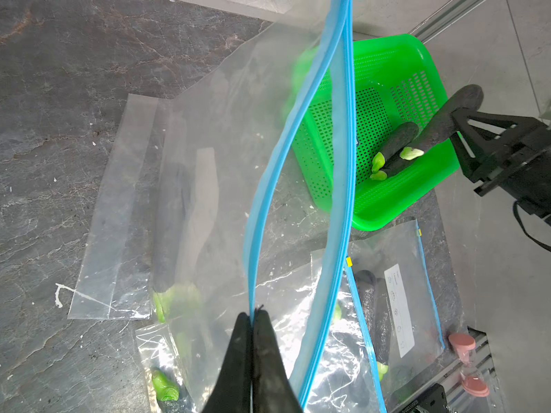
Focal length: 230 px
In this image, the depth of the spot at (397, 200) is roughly 0.400 metres.
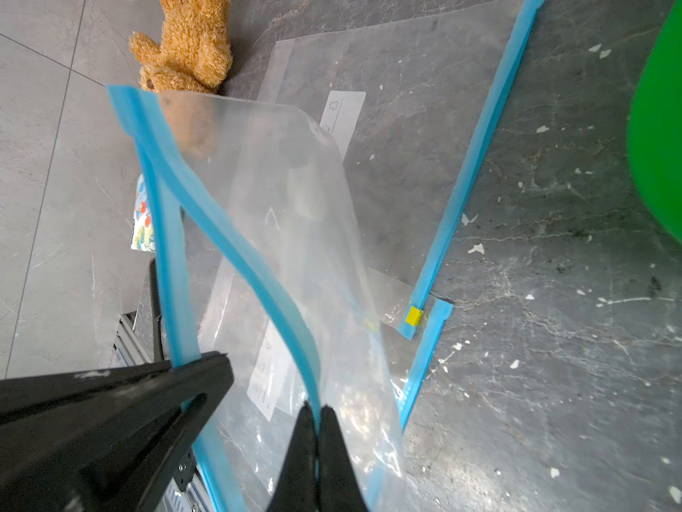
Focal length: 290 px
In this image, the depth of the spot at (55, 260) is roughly 0.518 metres.
